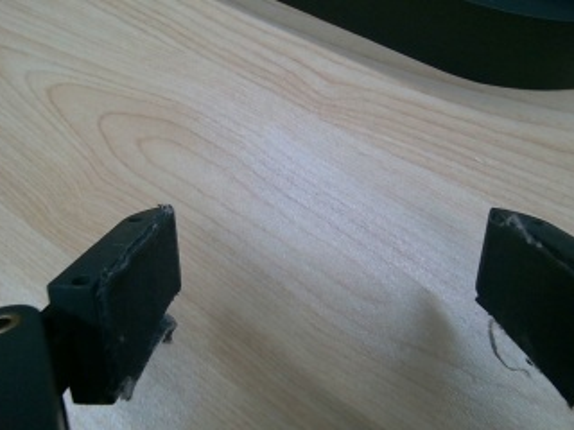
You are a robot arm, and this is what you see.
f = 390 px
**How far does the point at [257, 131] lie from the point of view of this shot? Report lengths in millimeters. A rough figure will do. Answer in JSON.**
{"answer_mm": 146}

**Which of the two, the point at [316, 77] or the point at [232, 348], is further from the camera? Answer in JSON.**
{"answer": "point at [316, 77]"}

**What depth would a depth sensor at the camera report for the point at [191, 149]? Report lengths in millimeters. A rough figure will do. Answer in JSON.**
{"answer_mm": 144}

